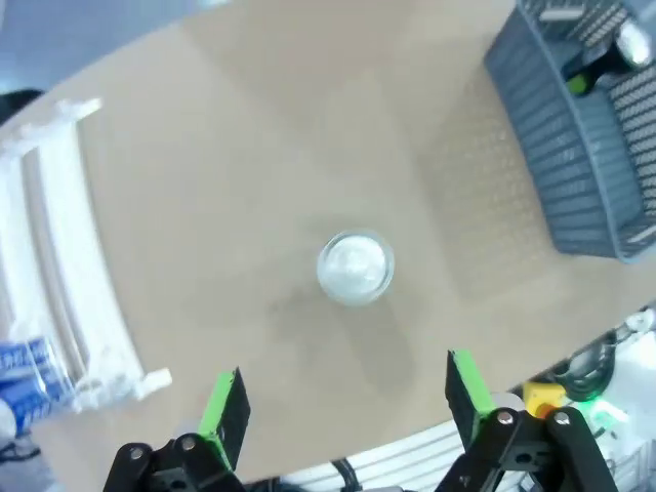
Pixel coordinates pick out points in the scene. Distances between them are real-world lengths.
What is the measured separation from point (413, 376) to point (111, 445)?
0.406 meters

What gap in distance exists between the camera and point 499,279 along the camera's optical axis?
1.356 ft

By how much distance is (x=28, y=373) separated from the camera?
1.035 ft

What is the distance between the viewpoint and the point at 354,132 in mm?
400

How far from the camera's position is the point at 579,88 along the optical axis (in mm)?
393

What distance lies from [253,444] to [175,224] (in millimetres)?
273

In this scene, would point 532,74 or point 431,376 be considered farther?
point 431,376

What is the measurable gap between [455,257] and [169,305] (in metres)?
0.332

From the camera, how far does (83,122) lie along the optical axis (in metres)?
0.381

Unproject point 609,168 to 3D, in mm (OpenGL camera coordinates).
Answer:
(394, 139, -419)

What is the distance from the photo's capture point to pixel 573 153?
313 mm

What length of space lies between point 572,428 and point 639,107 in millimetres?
534

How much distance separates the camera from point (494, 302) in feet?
1.357

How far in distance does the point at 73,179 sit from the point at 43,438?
1.243 feet

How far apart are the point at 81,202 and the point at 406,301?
1.350 feet

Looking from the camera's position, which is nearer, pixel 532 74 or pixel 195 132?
pixel 532 74

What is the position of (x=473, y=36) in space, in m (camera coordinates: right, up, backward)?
(0.183, 0.304, -0.405)

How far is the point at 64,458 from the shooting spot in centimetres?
38.5

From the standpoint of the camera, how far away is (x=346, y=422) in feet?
1.336

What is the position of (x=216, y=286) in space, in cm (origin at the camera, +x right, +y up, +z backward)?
(-13.2, -2.4, -39.6)
